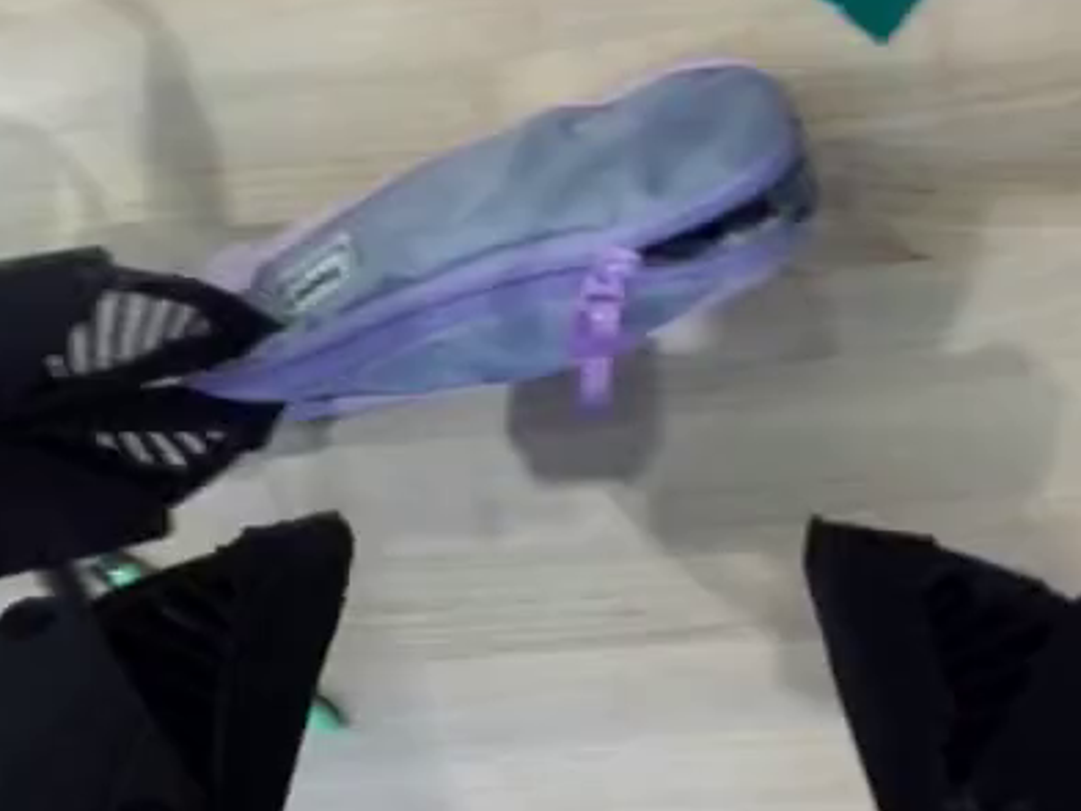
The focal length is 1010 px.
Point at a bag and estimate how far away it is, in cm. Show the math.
Location: (504, 215)
Edges: (236, 398), (804, 159)
Size in the image = √((804 − 236)² + (398 − 159)²) = 616 px
True size ≈ 18.4 cm
Depth = focal length × true size ÷ size in the image = 1010 × 18.4 ÷ 616 = 30.2 cm
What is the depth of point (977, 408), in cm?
36.2
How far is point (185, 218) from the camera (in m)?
0.393
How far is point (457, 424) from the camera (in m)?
0.392
